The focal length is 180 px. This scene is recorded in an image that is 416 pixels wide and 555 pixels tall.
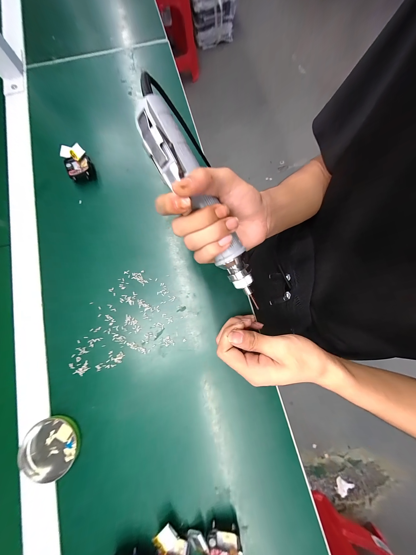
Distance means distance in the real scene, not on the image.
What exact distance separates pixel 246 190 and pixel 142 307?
0.205m

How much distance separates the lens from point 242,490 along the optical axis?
21.9 cm

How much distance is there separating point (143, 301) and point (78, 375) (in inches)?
5.05

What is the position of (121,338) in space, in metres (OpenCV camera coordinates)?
(-0.122, 0.086, 0.254)

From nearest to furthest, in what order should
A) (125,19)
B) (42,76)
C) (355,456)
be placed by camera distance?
(42,76) → (125,19) → (355,456)

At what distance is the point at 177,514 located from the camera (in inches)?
8.49

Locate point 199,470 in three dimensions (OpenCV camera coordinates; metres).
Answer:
(-0.011, 0.245, 0.228)

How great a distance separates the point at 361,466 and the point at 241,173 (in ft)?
6.844

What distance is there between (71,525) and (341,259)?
504 mm

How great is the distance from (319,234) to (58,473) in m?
0.491

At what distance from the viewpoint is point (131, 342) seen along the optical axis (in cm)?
25.4

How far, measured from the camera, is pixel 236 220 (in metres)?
0.162

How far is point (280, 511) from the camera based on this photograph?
21.6cm

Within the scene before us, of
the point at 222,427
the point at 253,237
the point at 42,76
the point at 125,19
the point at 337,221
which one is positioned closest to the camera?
the point at 253,237

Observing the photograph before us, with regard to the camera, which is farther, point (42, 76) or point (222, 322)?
point (42, 76)

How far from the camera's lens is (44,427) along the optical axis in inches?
9.08

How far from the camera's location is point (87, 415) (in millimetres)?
235

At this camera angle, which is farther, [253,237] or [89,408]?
[89,408]

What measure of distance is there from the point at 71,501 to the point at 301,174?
0.546m

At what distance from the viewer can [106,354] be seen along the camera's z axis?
0.250 metres

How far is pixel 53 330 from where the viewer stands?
0.258 metres

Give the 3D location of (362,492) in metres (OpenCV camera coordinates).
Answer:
(0.678, 0.943, 0.788)

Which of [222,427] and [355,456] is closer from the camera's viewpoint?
[222,427]
